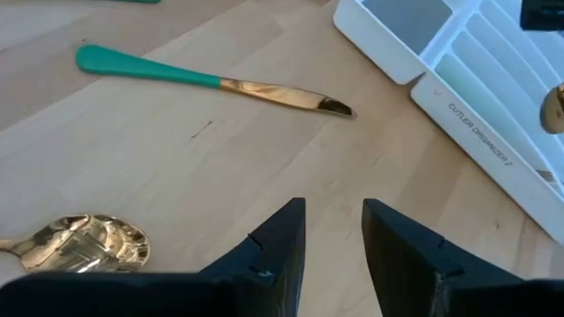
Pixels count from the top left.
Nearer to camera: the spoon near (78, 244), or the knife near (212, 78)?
Looking at the spoon near (78, 244) and the knife near (212, 78), what sits nearer the lens is the spoon.

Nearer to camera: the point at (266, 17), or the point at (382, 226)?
Looking at the point at (266, 17) and the point at (382, 226), what sits nearer the lens is the point at (382, 226).

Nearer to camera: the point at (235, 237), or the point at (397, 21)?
Looking at the point at (235, 237) and the point at (397, 21), what sits nearer the lens is the point at (235, 237).

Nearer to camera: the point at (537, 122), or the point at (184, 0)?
Looking at the point at (537, 122) and the point at (184, 0), what sits nearer the lens is the point at (184, 0).

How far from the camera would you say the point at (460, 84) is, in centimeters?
The photo places the point at (460, 84) at a depth of 34.6 cm.

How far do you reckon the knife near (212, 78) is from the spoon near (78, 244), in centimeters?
Straight-line distance, the knife near (212, 78) to the spoon near (78, 244): 14.9 cm.

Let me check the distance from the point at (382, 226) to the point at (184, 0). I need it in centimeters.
As the crow flies, the point at (382, 226) to the point at (184, 0) is 28.2 cm.

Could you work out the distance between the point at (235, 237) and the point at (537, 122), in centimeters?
The real-world distance between the point at (235, 237) and the point at (537, 122) is approximately 38.3 cm.

